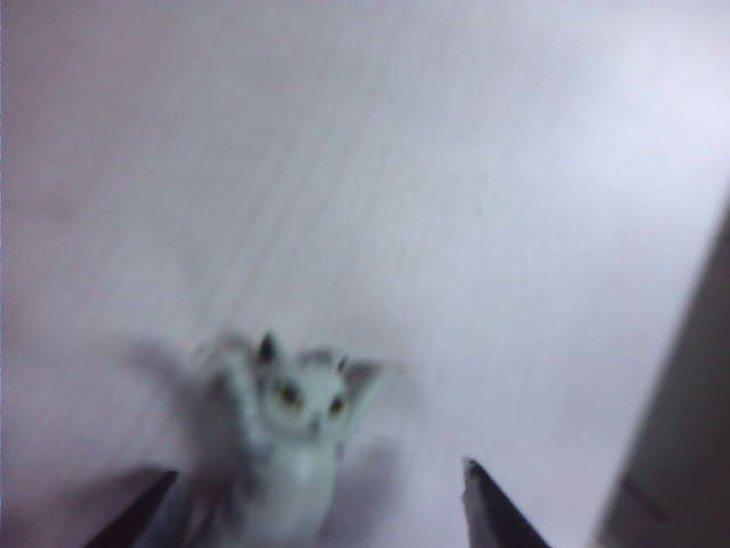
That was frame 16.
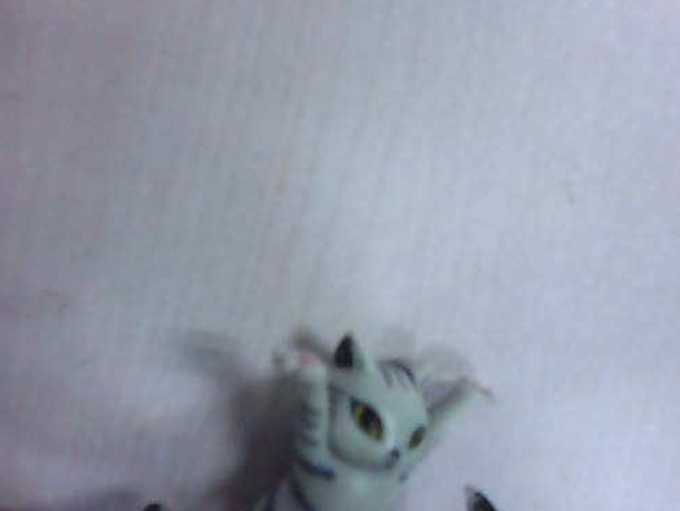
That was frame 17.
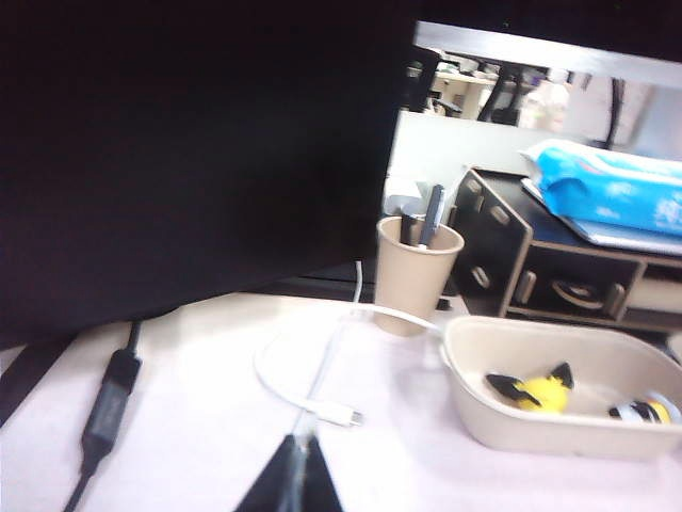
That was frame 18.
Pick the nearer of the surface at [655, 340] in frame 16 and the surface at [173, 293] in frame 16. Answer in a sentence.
Of the surface at [655, 340] in frame 16 and the surface at [173, 293] in frame 16, the one in front from the camera's view is the surface at [173, 293] in frame 16.
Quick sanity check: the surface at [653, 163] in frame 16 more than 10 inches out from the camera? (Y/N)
N
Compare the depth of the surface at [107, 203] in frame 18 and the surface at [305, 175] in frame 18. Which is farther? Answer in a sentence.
As for the surface at [107, 203] in frame 18 and the surface at [305, 175] in frame 18, the farther away is the surface at [305, 175] in frame 18.
